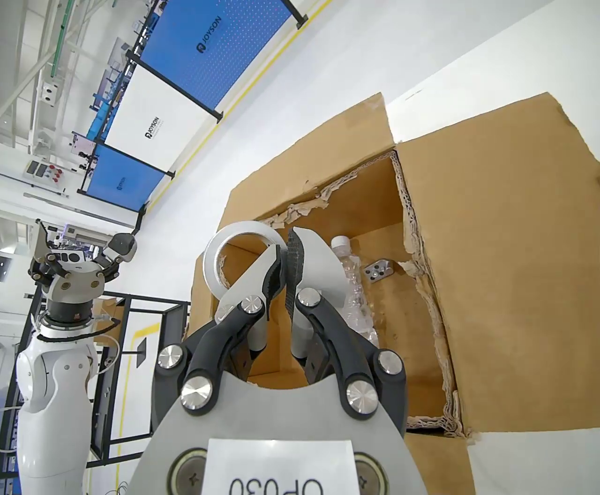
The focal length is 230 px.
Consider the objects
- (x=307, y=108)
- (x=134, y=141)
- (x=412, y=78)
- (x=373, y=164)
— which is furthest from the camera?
(x=134, y=141)

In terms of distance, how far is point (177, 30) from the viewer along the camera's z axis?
2094 millimetres

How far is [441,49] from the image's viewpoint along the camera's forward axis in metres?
1.062

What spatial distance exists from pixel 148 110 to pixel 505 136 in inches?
136.73

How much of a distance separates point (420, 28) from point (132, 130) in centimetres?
323.7

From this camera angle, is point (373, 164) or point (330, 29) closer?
point (373, 164)

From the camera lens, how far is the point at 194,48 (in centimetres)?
226.3

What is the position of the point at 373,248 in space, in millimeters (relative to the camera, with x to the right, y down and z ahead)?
(135, 16, 353)

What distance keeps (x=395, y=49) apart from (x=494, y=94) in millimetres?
1405

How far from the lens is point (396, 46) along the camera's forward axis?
1.273 metres

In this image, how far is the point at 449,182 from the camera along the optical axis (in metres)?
0.177

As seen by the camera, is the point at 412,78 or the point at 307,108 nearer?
the point at 412,78

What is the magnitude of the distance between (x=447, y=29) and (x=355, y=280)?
158.7 cm

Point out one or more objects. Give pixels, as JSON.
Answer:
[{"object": "silver metal ring", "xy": [211, 267]}]

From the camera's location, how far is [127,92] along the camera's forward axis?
244.5 cm

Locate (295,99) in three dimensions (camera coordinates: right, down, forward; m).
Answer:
(0.051, -1.212, 1.901)

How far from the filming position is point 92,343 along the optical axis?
1.150 feet

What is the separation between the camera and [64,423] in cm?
27.9
